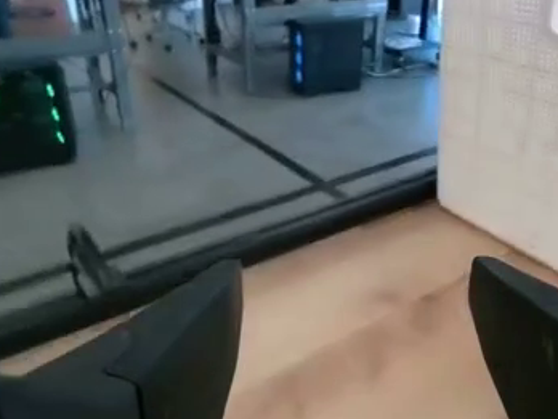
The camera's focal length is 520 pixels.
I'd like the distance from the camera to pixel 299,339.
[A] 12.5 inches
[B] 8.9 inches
[A] 12.5 inches
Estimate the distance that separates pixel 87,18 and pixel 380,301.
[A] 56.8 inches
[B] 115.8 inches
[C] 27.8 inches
[B] 115.8 inches
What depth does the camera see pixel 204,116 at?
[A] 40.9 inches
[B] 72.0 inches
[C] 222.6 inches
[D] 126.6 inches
[D] 126.6 inches
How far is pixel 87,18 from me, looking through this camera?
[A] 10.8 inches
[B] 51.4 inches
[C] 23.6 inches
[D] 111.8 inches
[D] 111.8 inches
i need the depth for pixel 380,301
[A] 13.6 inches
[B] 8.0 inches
[A] 13.6 inches
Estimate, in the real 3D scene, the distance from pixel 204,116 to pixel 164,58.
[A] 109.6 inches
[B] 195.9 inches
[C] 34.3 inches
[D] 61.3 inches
[D] 61.3 inches
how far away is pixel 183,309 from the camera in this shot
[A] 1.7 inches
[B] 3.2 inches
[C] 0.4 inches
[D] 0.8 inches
[B] 3.2 inches
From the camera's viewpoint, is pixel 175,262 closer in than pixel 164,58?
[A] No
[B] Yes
[B] Yes
